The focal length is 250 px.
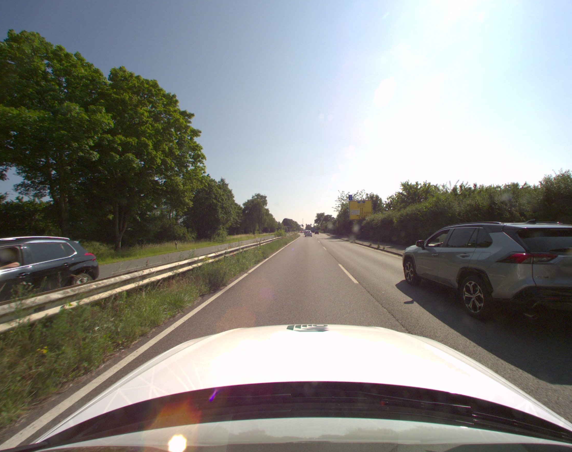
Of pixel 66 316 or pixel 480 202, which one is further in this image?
pixel 480 202

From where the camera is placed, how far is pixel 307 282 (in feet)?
24.2

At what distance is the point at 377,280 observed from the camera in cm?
729

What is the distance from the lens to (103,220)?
1031 inches

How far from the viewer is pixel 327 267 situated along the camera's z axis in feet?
33.1

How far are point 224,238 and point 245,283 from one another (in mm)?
43670

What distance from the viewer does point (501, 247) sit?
3658 mm

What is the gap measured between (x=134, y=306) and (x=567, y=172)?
1267cm

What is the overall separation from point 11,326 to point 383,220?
26.2m

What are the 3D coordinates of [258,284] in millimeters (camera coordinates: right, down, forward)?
(-759, 1657, 7188)

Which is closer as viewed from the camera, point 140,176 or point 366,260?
point 366,260

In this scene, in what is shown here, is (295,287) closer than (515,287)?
No

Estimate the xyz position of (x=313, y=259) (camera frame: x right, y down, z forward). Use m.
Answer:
(1.49, 1.73, 12.96)

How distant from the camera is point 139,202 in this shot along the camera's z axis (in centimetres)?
2370

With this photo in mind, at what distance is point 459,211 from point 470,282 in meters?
11.1

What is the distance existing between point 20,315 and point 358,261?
10824 mm

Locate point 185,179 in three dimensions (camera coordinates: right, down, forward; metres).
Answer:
(-10.25, -4.68, 26.69)

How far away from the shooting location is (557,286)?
2.71 meters

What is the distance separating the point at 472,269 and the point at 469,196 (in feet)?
34.3

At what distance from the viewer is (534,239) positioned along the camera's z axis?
3.16 metres

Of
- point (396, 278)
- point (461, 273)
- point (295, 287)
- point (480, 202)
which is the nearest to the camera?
point (461, 273)

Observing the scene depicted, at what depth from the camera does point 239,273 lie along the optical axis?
8.99 meters

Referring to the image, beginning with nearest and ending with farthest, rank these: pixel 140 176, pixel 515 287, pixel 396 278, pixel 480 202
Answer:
pixel 515 287
pixel 396 278
pixel 480 202
pixel 140 176
